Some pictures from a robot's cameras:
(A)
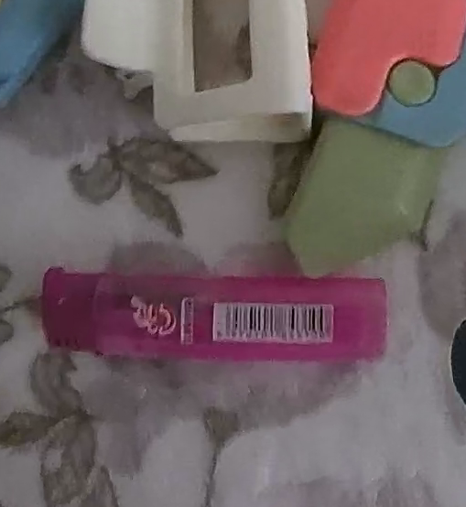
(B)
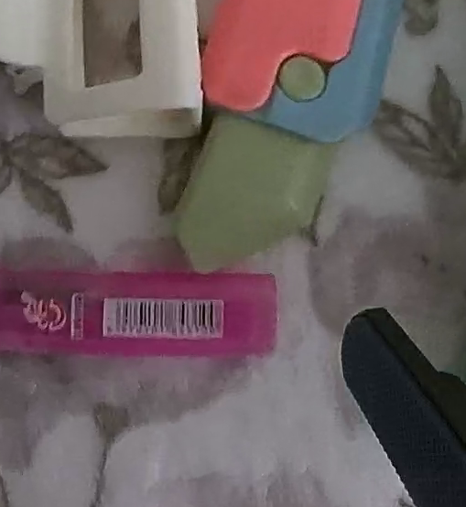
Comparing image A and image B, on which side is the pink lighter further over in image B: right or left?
left
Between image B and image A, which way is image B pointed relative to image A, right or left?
right
